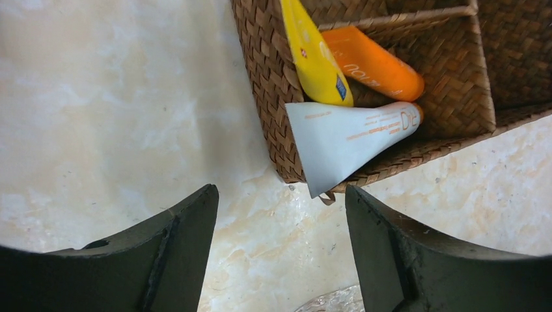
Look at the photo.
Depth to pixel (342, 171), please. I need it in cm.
14.4 centimetres
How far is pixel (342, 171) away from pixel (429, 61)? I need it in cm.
16.6 centimetres
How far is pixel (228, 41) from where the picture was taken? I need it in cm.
21.8 centimetres
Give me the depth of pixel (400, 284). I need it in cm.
8.1 centimetres
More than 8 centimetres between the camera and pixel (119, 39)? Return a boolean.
true
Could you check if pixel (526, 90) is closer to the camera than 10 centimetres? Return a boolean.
false
